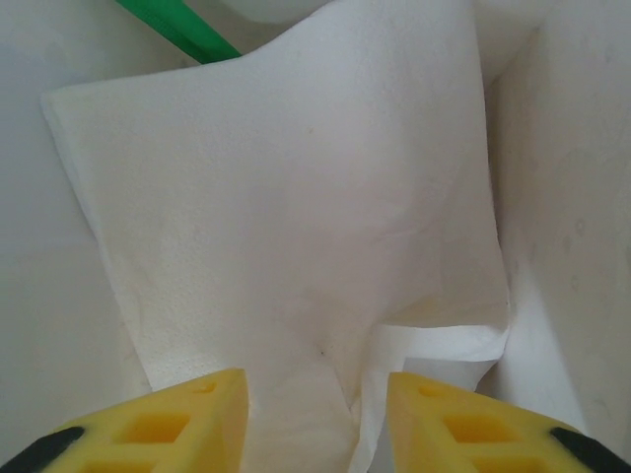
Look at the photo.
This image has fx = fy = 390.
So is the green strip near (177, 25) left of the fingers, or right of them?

Left

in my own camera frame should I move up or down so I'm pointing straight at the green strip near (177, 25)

Up

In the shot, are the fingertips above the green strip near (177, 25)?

No

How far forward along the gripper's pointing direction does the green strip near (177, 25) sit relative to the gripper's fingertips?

1.8 inches

